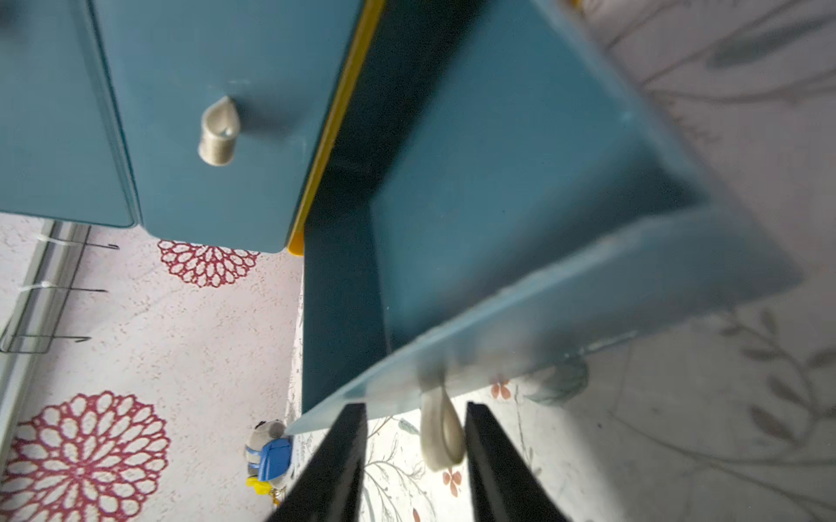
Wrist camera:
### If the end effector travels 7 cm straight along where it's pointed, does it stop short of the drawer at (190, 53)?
no

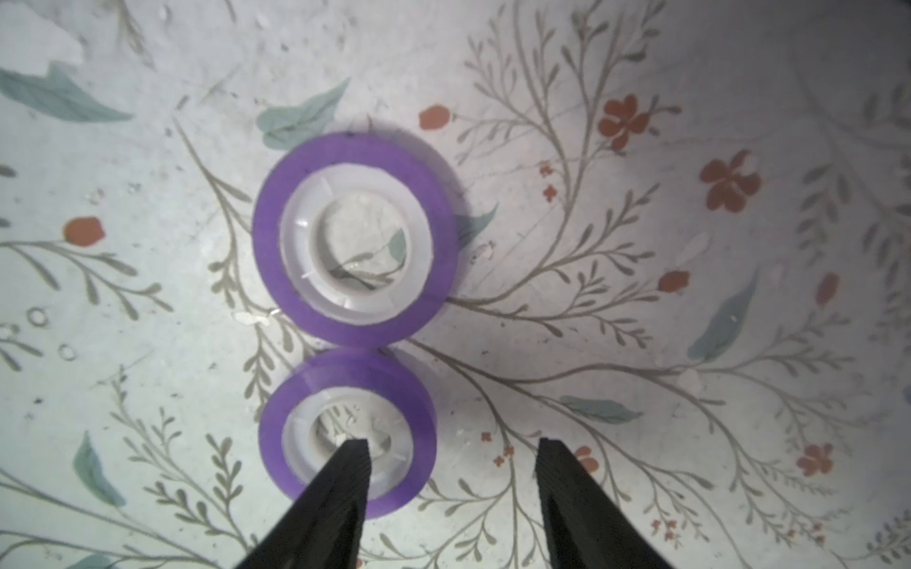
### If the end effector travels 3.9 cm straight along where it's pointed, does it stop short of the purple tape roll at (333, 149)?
no

